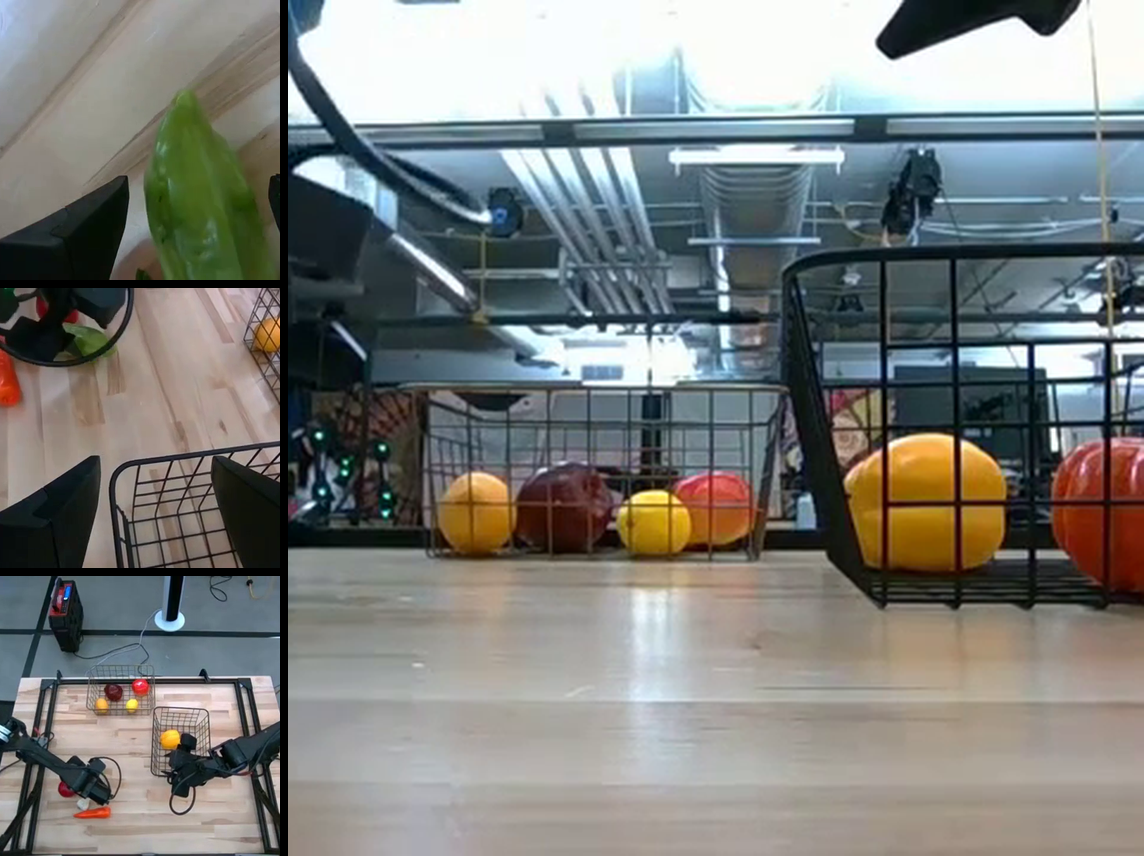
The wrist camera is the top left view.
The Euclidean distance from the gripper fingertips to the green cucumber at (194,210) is 1.8 centimetres.
